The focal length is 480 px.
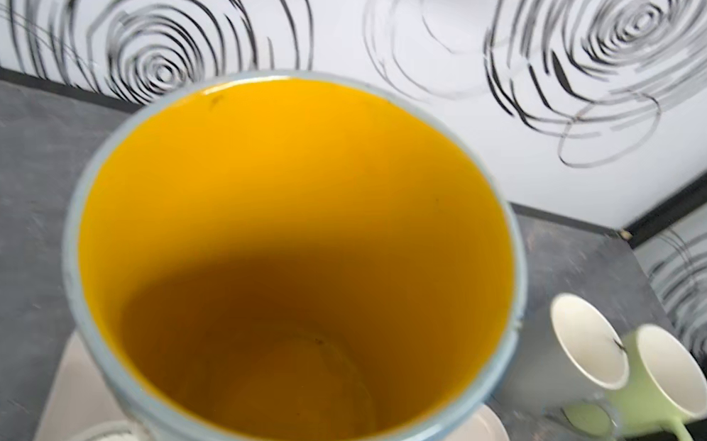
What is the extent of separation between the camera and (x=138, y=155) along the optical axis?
86 mm

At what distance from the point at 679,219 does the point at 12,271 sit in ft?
2.896

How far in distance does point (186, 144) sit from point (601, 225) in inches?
33.08

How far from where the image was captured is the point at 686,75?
25.04 inches

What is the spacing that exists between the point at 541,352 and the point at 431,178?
0.368 m

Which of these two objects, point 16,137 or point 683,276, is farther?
point 683,276

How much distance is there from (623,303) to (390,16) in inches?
19.22

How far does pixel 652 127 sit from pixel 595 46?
0.176m

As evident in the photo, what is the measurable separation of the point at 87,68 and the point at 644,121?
673 mm

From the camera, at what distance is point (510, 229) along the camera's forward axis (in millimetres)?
93

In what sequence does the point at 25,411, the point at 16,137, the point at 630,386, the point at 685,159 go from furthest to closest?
the point at 685,159, the point at 630,386, the point at 16,137, the point at 25,411

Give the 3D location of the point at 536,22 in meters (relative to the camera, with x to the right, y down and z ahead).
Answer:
(0.185, -0.190, 0.547)

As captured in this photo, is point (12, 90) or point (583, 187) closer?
point (12, 90)

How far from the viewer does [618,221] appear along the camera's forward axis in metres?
0.823

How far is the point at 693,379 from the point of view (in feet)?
1.564

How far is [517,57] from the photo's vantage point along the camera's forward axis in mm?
575

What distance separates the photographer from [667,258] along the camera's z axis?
0.820 m

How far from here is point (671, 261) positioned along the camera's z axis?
32.06 inches

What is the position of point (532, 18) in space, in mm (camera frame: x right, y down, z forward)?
(179, -193, 542)

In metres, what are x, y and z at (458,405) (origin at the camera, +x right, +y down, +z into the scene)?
(0.015, 0.026, 0.072)

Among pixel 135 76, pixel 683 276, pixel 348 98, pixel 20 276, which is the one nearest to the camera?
pixel 348 98

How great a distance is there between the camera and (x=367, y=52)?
53.0 centimetres

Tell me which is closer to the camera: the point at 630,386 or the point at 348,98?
the point at 348,98
